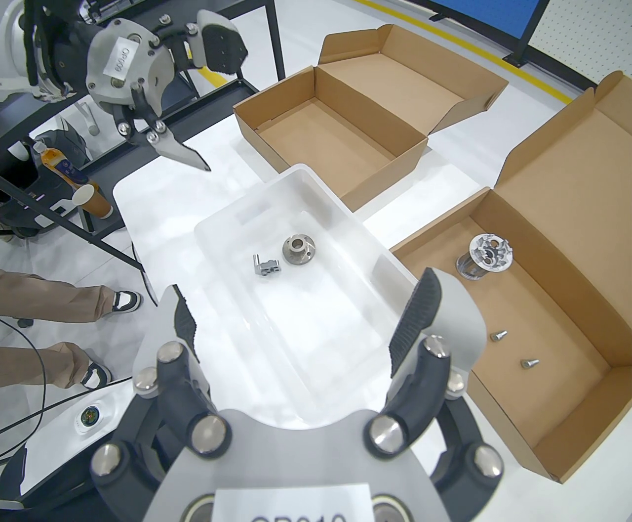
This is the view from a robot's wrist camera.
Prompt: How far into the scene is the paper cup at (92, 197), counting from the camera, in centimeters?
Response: 71.1

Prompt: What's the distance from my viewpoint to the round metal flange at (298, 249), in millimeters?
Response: 389

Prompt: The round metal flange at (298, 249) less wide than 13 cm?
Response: yes

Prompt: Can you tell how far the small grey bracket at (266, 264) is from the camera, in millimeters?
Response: 381

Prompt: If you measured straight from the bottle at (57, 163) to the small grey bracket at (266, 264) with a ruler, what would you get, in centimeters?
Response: 83.9

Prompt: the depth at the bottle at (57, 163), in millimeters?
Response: 678

